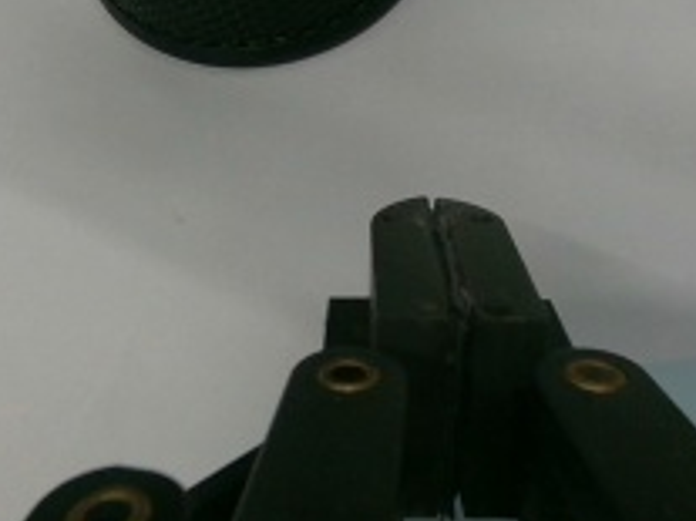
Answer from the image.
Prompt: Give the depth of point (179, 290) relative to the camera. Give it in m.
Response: 0.141

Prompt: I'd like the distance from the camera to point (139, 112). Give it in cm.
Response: 15.5

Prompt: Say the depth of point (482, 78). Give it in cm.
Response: 14.7

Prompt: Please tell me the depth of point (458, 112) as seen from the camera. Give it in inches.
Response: 5.7

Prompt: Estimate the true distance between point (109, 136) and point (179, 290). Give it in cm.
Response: 3.9

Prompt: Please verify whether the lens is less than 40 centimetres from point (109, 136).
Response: Yes.

